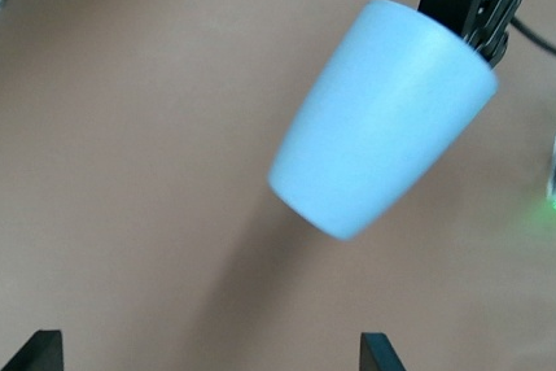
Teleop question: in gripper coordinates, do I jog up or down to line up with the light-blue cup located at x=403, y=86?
up
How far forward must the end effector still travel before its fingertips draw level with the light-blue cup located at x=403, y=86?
~8.2 cm
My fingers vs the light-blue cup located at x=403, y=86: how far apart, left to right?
8.6 cm right
